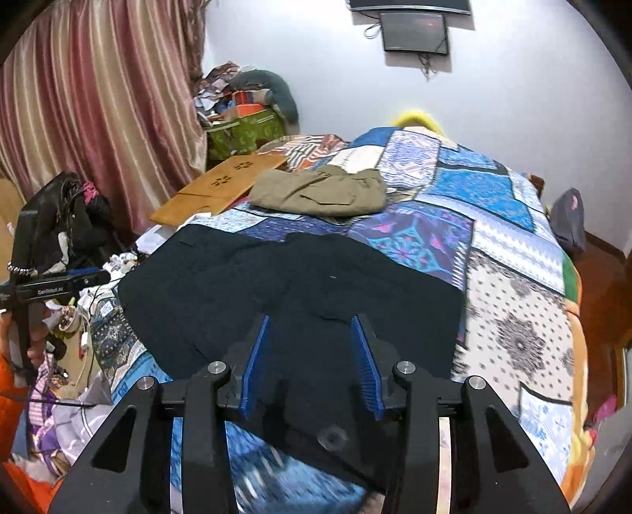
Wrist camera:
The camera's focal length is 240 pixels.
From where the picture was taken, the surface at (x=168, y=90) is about 121.8 cm away.
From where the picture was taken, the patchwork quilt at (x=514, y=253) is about 31.4 cm away.
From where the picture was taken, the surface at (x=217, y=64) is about 152.4 cm away.
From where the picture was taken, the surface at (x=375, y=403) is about 6.8 cm away.
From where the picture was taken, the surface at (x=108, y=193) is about 112.2 cm away.
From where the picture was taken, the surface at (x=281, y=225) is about 48.1 cm away.
